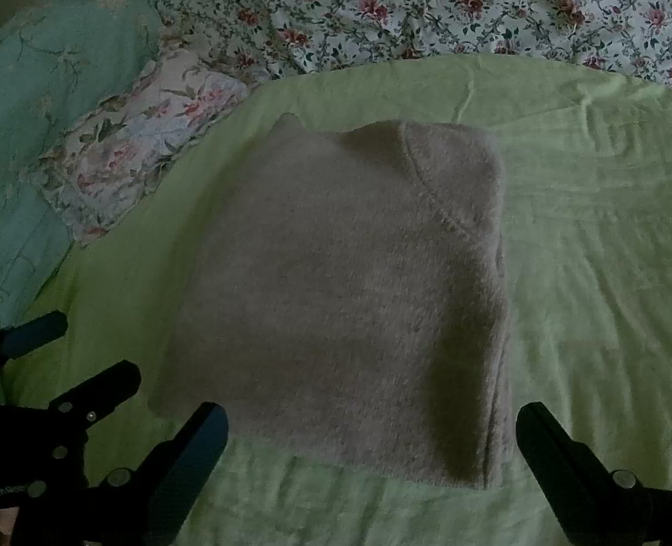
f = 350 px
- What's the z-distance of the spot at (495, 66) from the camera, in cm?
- Roughly 37.6 centimetres.
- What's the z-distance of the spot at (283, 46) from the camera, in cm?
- Roughly 52.0 centimetres.
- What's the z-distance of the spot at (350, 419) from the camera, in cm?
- Roughly 15.8 centimetres.
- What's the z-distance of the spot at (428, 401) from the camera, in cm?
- Roughly 15.2 centimetres.
